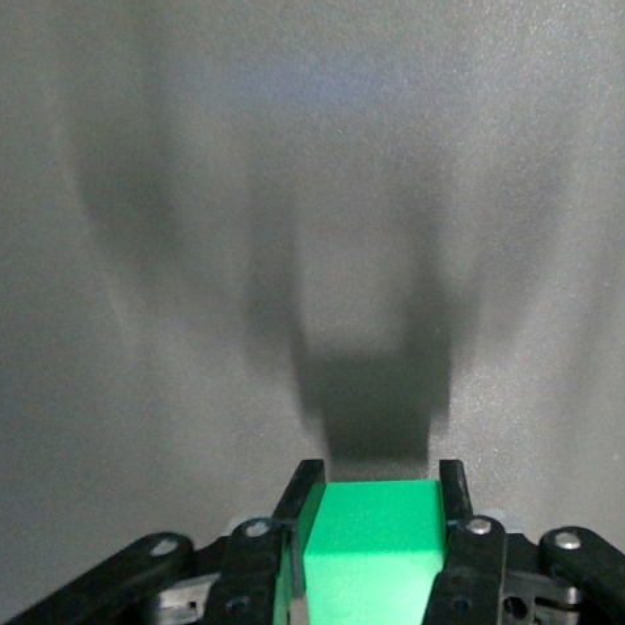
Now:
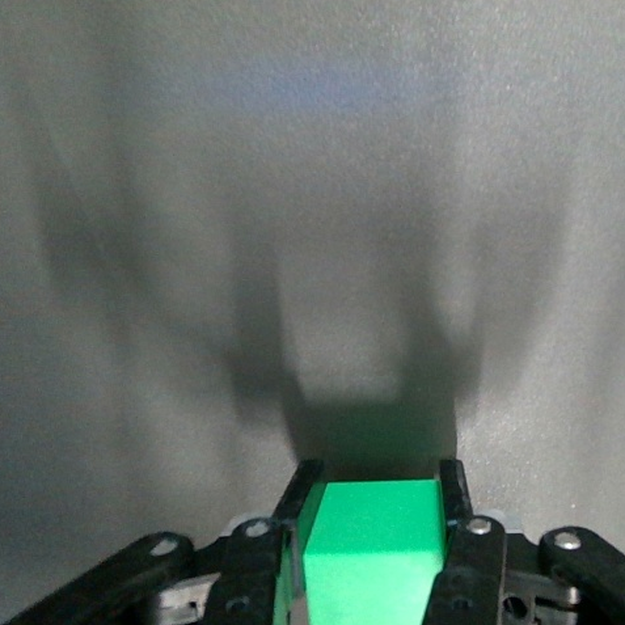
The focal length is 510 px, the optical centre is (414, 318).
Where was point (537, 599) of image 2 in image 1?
on the gripper
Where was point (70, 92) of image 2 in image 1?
[96, 182]
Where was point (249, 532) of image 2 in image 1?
on the gripper
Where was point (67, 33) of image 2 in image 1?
[97, 136]
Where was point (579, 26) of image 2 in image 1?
[524, 148]
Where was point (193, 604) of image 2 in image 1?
on the gripper
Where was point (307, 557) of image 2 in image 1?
on the gripper
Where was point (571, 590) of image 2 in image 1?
on the gripper
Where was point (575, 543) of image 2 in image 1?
on the gripper
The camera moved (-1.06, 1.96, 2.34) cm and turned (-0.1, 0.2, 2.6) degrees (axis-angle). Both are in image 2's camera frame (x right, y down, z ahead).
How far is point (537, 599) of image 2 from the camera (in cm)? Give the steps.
In image 1: it moves with the camera, so can't triangulate
Depth by eye ≈ 10.6 cm
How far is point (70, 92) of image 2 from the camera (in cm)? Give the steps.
In image 1: (96, 182)
Lens distortion: small
Without the rotation = (96, 182) rotated by (0.1, -0.2, -2.6) degrees = (87, 195)
Parallax in y = 195 − 92 = 103 px
Pixels from centre = 195 − 318 = -123 px
Depth = (focal length × move down − pixels from centre × move ahead) ÷ parallax = (510 × 1.96 − (-123) × 2.34) ÷ 103 = (999.6 − (-287.82)) ÷ 103 = 1287.42 ÷ 103 = 12.5 cm
